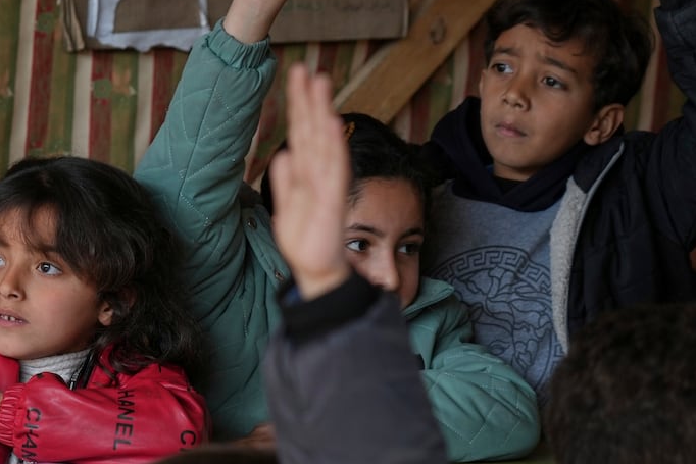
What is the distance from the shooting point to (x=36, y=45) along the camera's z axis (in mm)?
4531

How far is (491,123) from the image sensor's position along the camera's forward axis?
12.3 feet

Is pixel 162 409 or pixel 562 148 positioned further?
pixel 562 148

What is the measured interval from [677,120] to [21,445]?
150cm

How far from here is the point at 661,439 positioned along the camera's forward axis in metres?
1.89

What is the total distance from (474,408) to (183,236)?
0.63 metres

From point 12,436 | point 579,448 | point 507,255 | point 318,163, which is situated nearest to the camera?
point 318,163

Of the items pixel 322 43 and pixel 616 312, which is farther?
pixel 322 43

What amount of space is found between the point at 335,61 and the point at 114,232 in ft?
6.82

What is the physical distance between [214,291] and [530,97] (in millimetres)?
822

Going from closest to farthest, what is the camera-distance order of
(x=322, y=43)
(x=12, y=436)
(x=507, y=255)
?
(x=12, y=436) < (x=507, y=255) < (x=322, y=43)

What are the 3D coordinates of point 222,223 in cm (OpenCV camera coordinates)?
(-24, -2, 335)

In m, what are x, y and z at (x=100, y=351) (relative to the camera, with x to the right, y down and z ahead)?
(-0.44, 0.21, 3.11)

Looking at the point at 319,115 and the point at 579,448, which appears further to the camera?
the point at 579,448

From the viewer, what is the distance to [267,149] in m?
4.94

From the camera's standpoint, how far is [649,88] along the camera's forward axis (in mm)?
5726

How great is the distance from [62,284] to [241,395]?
1.65 ft

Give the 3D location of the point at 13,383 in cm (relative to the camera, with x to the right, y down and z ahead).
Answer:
(-60, 27, 309)

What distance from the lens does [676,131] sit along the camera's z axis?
3.60 meters

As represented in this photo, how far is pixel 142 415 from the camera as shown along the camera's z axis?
292 cm

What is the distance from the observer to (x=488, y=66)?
382 centimetres

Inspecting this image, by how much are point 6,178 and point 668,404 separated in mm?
1629

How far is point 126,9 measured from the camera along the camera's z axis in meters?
4.60
